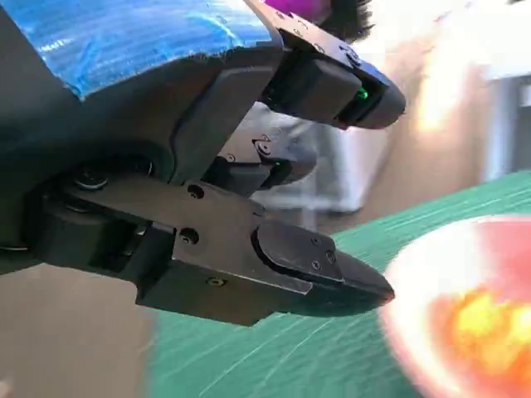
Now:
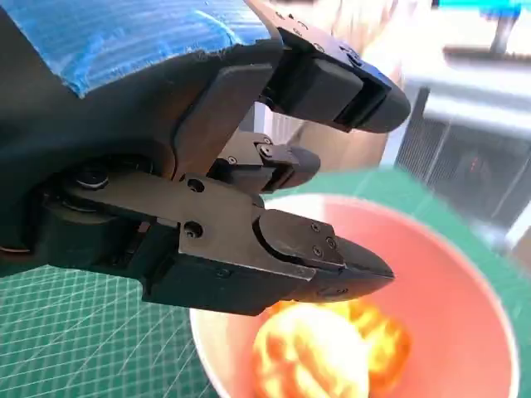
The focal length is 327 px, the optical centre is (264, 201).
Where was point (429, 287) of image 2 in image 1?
out of view
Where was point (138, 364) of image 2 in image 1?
out of view
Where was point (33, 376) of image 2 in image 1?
out of view
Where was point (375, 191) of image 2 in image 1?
[506, 202]
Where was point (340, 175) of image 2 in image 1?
[460, 193]
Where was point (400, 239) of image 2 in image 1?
out of view
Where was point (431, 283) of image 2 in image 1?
out of view
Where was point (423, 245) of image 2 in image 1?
out of view
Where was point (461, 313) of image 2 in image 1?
out of view
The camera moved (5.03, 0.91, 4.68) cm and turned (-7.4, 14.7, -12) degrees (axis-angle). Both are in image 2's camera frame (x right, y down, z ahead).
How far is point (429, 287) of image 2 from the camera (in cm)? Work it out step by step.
In image 1: out of view, so can't triangulate
Estimated depth ≈ 25.7 cm
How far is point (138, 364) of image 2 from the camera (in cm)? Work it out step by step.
In image 1: out of view, so can't triangulate
Estimated depth ≈ 25.6 cm
